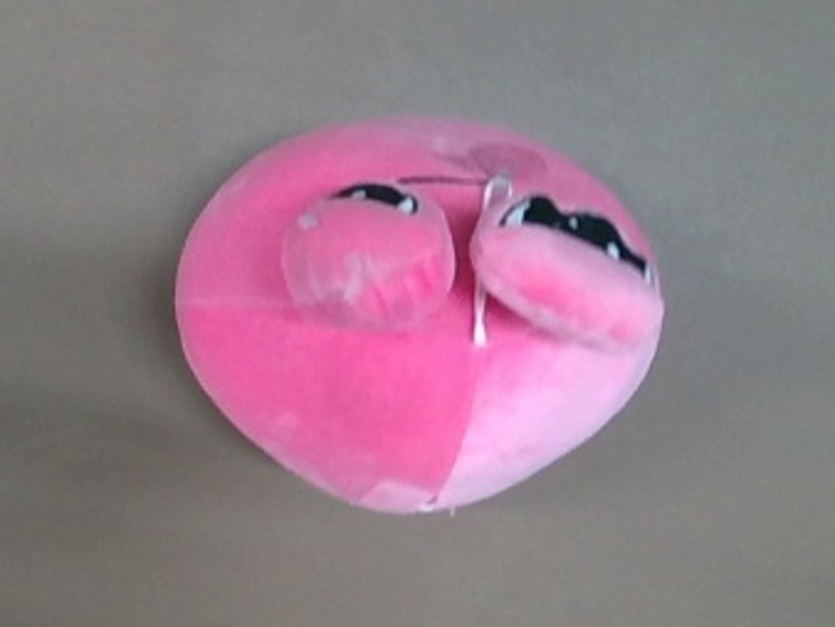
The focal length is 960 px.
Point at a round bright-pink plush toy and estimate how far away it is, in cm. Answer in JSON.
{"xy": [418, 302], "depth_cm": 26.4}
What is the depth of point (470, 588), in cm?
46.7
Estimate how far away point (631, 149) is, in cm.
43.2
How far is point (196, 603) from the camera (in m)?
0.474
